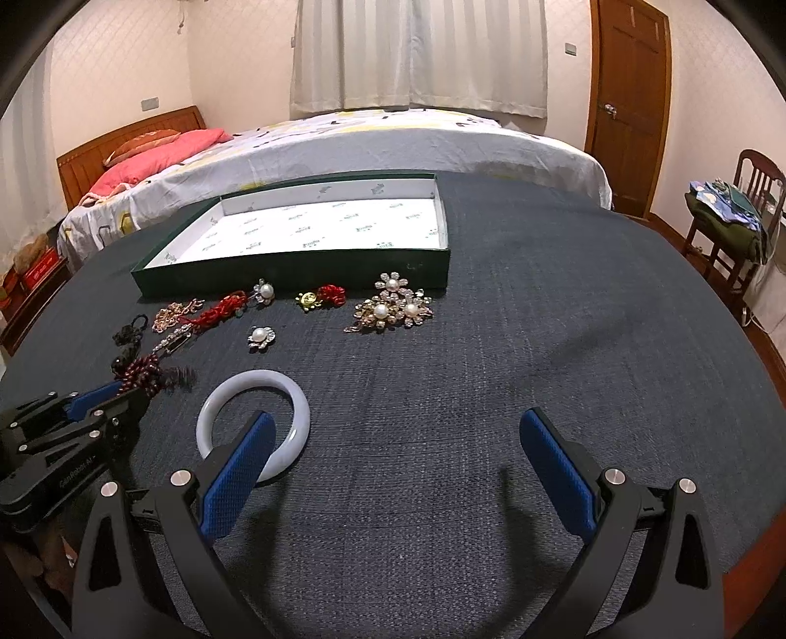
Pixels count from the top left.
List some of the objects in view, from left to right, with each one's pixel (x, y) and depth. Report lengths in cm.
- red braided bracelet: [229, 306], 21.0 cm
- pearl flower brooch: [260, 338], 18.9 cm
- pearl flower brooch: [263, 294], 21.8 cm
- white bangle bracelet: [289, 450], 12.9 cm
- green rectangular box lid: [293, 272], 22.2 cm
- red braided bracelet: [334, 295], 21.5 cm
- pearl flower brooch: [395, 304], 19.8 cm
- bed: [413, 505], 11.7 cm
- bed: [429, 139], 52.9 cm

